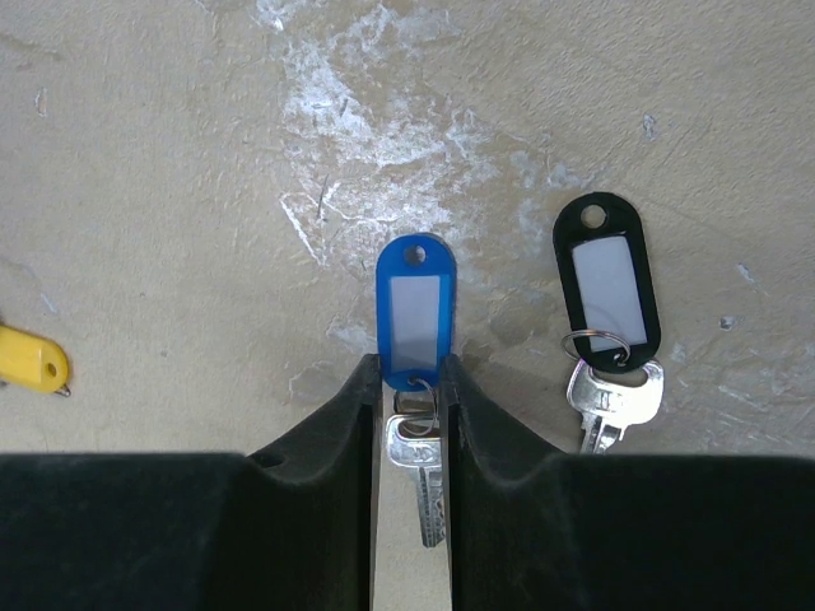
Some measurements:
**Which way, left or right, would the yellow key at [32, 362] travel in the picture if someone kicked it straight at the black plastic key tag at [601, 253]?**
right

**After the wrist spins the camera 180 degrees about its viewing axis, where does the yellow key at [32, 362] appear, right or left?**
right

**When packing items in order from the camera's right side to its left side, would the gripper be packed after the black plastic key tag at [601, 253]?**
yes

**If you crop this photo a little at a time from the top edge, which of the yellow key at [32, 362] or the black plastic key tag at [601, 253] gets cut off first?**
the black plastic key tag

**Moving straight from the camera at a steady speed, which of the black plastic key tag at [601, 253] or the yellow key at [32, 362] would be reached sooner?**
the black plastic key tag

